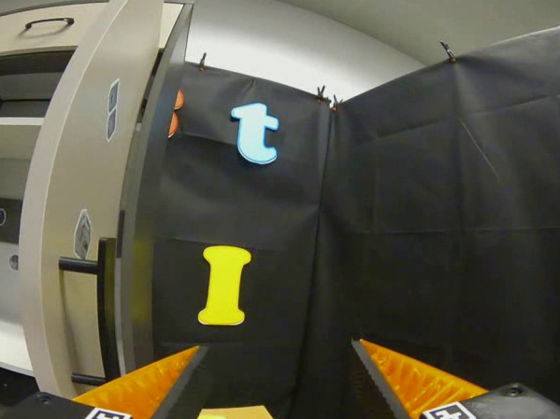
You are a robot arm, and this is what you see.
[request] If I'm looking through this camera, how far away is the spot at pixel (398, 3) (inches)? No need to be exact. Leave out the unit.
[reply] 62
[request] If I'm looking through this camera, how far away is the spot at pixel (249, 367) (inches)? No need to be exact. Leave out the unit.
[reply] 40
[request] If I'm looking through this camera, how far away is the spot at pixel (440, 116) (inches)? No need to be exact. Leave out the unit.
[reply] 33
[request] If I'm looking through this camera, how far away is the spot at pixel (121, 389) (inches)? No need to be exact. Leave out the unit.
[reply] 3
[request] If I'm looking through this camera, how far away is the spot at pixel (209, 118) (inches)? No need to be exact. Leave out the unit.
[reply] 43
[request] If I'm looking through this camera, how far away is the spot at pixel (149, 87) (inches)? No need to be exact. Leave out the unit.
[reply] 15
